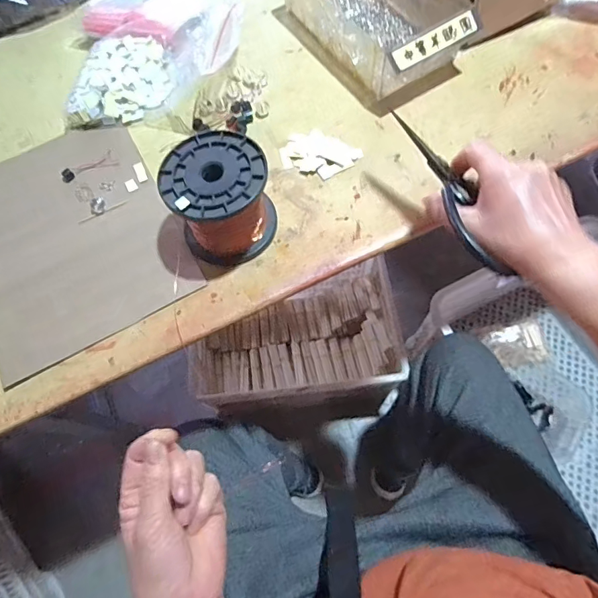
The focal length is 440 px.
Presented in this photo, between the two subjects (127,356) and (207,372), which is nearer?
(127,356)

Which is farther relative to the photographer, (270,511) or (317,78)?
(270,511)

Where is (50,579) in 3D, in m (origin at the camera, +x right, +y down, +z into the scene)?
(-0.547, 0.608, 0.996)

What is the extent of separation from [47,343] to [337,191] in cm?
32.7

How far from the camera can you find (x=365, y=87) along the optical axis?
51.3 centimetres

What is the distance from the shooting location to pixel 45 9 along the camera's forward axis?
23.24 inches

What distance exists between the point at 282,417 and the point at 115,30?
38.84 inches

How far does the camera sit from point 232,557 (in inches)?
20.70

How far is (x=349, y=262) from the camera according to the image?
433mm

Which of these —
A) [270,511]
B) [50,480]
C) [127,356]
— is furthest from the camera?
[50,480]

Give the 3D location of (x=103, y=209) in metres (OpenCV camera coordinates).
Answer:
(-0.217, -0.101, 0.468)

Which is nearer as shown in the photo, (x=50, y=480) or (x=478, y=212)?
(x=478, y=212)

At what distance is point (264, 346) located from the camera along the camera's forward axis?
100.9 centimetres

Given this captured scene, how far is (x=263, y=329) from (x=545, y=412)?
2.238ft

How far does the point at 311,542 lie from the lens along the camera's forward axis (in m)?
0.530

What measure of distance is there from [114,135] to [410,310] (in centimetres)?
81.0

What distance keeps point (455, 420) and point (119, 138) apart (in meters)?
0.561

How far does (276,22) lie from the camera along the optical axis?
570 millimetres

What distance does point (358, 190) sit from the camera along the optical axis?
465 mm

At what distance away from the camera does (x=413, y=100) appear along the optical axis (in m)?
0.509

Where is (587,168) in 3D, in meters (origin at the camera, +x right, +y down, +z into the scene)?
(0.853, -0.393, 1.311)

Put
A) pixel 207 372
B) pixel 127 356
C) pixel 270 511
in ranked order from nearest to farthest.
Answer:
pixel 127 356
pixel 270 511
pixel 207 372

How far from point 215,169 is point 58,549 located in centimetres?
106.0
